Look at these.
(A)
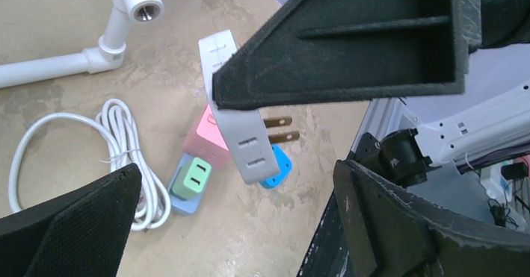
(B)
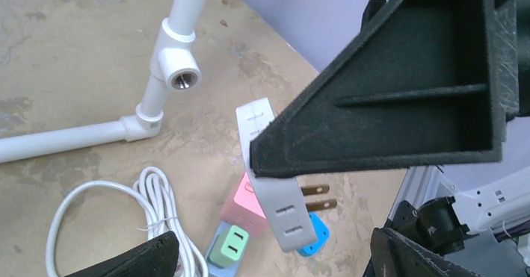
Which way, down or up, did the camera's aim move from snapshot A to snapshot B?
up

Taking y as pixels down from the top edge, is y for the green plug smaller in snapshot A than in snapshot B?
yes

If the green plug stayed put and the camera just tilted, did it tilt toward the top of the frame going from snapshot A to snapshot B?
yes

